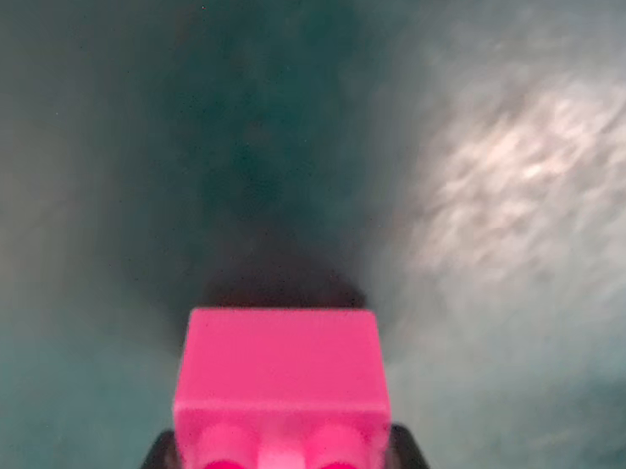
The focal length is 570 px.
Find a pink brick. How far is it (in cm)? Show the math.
Pixel: (280, 411)
Edge pixels: (177, 439), (387, 441)
Size in pixels = √((387 − 177)² + (441 − 439)²) = 210 px
Physical size ≈ 3.1 cm
Distance from the camera = focal length × physical size / size in pixels = 570 × 3.1 / 210 = 8.4 cm
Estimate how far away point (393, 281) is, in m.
0.097
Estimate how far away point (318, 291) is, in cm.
9.9
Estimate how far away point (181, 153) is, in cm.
8.9
